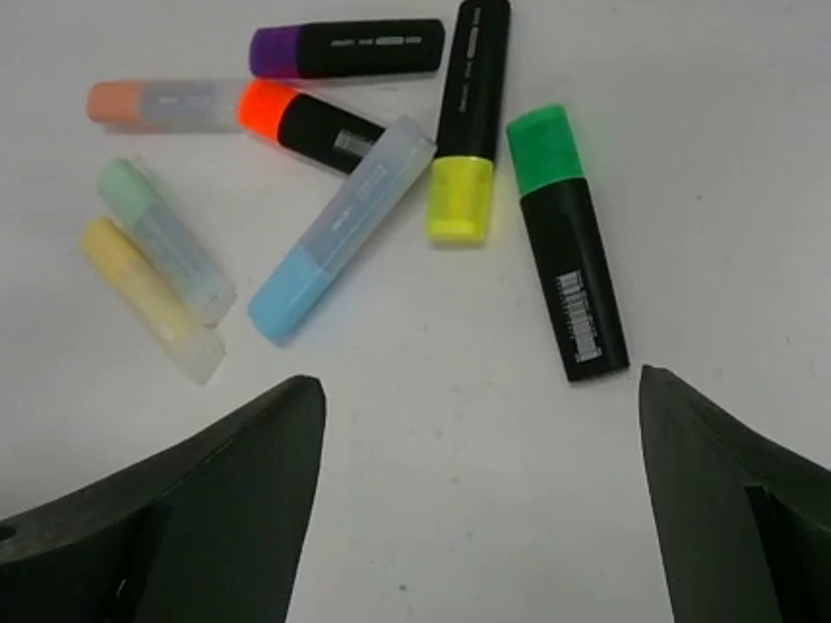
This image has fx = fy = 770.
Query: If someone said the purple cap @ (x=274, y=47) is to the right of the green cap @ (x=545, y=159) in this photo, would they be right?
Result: no
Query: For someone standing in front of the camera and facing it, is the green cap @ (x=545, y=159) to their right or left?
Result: left
